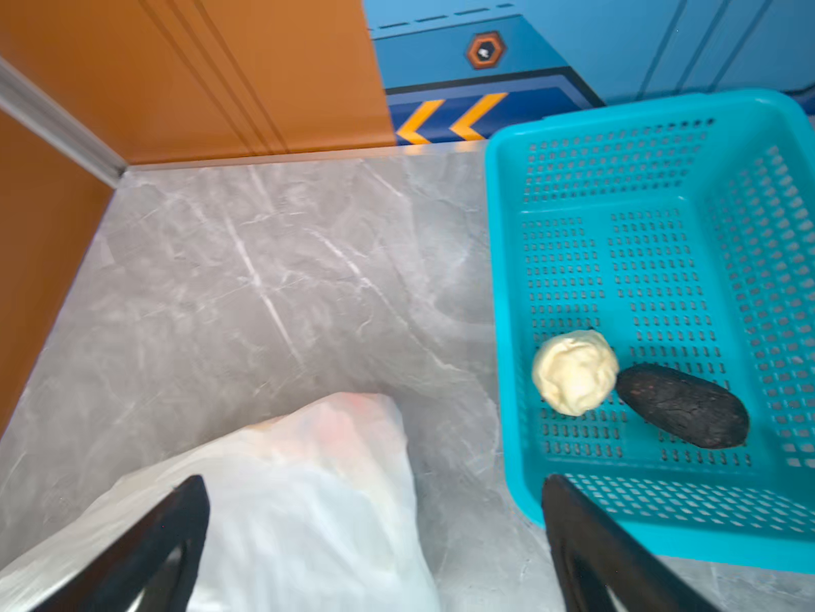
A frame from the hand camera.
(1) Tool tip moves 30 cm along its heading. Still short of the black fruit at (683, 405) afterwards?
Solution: No
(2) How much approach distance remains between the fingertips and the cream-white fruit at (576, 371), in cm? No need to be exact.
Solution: 19 cm
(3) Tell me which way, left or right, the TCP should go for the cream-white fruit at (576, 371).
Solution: Right
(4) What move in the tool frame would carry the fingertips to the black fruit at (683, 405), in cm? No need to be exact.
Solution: Right 26 cm; down 12 cm; forward 16 cm
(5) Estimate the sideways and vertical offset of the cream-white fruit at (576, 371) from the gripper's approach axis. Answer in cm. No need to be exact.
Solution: Right 18 cm; down 10 cm
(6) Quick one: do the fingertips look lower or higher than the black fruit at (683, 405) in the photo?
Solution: Lower
